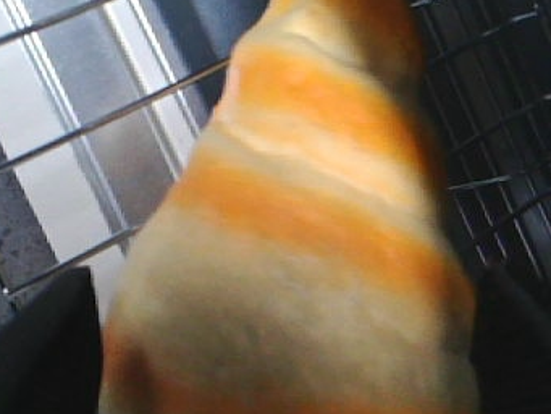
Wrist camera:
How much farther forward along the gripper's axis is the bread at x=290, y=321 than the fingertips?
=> 1.7 centimetres along the approach axis.
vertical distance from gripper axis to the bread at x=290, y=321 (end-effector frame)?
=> Shift 1.2 centimetres down to line up.
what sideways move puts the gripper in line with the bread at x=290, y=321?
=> 0.2 centimetres to the left to line up with the bread at x=290, y=321.
